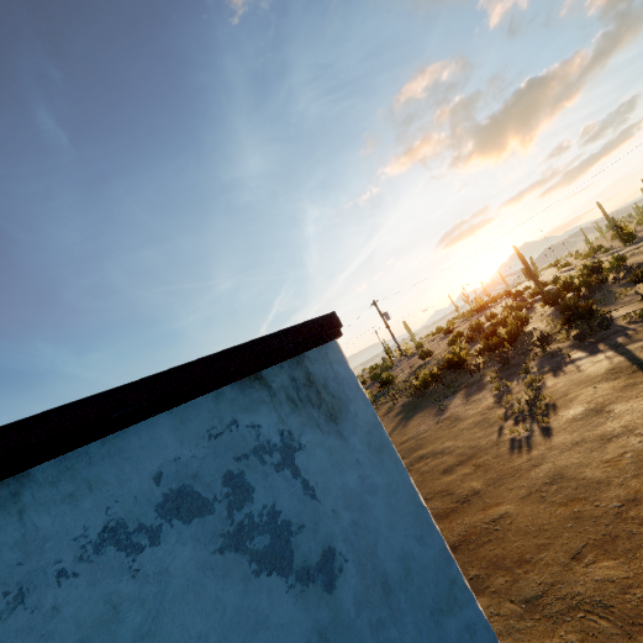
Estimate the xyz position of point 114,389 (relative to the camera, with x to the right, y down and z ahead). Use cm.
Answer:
(-134, 45, 254)

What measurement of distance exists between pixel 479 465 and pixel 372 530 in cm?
1031

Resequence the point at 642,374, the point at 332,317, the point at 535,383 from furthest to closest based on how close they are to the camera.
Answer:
the point at 535,383
the point at 642,374
the point at 332,317

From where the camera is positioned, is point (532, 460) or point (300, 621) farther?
point (532, 460)

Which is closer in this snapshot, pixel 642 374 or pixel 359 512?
pixel 359 512

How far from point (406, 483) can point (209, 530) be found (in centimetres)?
194

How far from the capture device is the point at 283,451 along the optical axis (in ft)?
10.2

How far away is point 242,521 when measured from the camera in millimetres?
2706

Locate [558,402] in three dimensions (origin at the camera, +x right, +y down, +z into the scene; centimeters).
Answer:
(848, 300, 1393)

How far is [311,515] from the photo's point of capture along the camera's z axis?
119 inches

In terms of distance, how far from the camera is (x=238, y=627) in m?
2.41

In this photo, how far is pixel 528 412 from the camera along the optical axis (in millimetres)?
14508

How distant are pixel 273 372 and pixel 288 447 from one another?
0.65m

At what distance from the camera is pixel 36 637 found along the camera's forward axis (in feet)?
6.27

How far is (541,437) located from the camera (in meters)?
11.8

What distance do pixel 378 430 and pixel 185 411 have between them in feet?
6.08

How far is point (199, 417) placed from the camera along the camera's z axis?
2860mm

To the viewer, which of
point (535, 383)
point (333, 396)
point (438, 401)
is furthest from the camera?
point (438, 401)

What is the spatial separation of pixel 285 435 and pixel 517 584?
19.6 ft

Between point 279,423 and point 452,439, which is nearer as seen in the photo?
point 279,423

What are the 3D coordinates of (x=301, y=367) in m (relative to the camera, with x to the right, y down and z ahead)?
(-0.18, 0.44, 3.59)

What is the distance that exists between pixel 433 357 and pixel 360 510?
164 ft

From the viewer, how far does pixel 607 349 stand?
55.6 feet
